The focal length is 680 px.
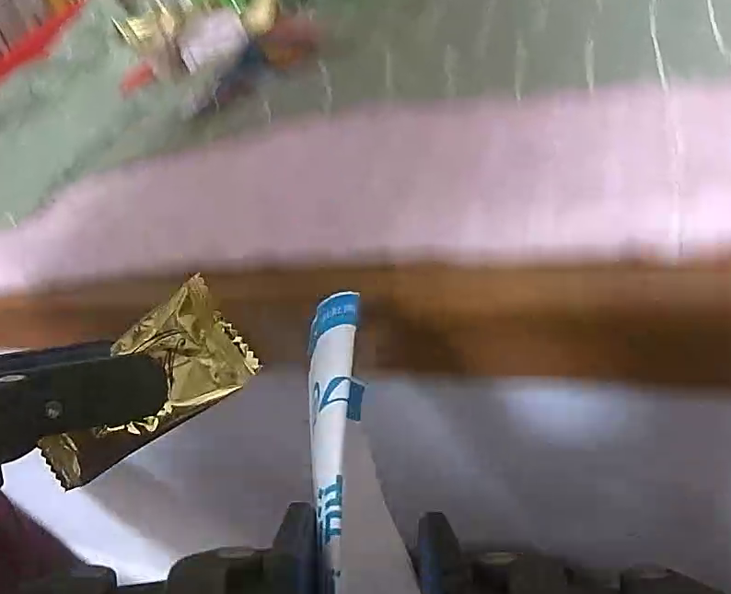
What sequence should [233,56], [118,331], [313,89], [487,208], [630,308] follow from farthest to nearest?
1. [233,56]
2. [313,89]
3. [118,331]
4. [487,208]
5. [630,308]

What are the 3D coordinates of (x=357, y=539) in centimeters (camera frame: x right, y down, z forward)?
(-0.1, 4.3, 11.6)

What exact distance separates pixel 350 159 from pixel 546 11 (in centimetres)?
13.8

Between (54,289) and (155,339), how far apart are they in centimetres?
11.3

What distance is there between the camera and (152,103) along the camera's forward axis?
39.0 cm

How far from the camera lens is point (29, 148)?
0.427 meters

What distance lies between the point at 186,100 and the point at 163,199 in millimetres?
104

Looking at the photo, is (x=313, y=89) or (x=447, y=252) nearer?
(x=447, y=252)

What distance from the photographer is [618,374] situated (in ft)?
0.645

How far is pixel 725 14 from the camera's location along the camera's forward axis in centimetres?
26.2

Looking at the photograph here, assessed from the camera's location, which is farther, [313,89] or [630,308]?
[313,89]

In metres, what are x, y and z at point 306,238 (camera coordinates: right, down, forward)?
(-0.021, -0.020, 0.238)

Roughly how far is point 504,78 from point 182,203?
0.145m

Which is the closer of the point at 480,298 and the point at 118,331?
the point at 480,298

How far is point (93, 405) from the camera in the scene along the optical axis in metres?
0.174

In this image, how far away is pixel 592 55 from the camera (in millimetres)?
266

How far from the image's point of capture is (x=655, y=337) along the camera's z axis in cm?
18.3

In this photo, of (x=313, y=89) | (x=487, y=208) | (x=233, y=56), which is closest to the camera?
(x=487, y=208)

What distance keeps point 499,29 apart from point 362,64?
0.069m

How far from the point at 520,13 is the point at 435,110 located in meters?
0.095

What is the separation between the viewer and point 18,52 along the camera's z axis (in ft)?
1.840

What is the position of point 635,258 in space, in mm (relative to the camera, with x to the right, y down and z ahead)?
(76, -12, 184)

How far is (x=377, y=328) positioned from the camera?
223mm
